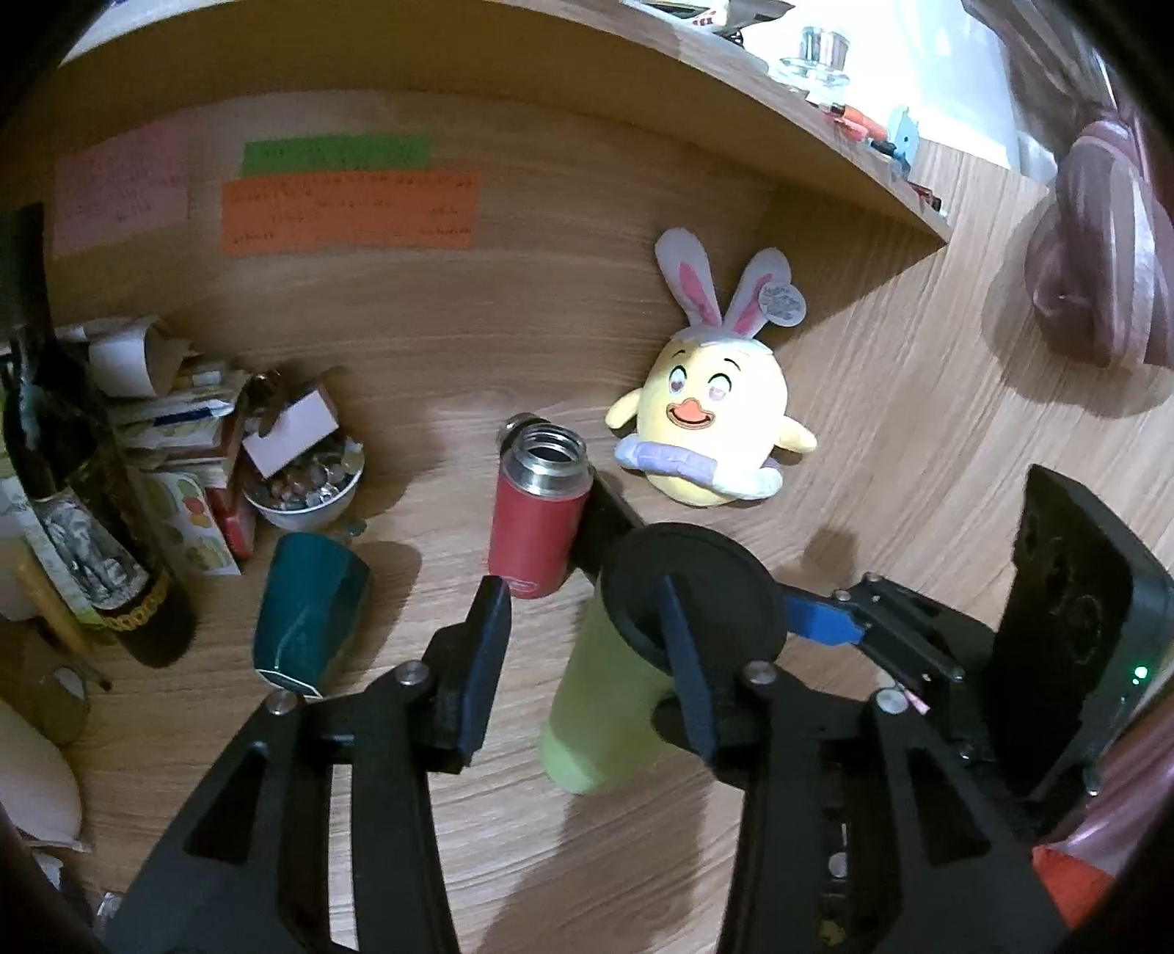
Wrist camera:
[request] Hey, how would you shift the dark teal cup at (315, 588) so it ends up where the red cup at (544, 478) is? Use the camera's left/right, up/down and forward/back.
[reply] 13.3 cm right, 6.4 cm up and 4.8 cm forward
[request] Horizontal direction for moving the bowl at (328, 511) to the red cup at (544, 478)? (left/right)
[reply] right
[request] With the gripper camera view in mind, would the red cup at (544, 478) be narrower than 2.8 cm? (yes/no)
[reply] no
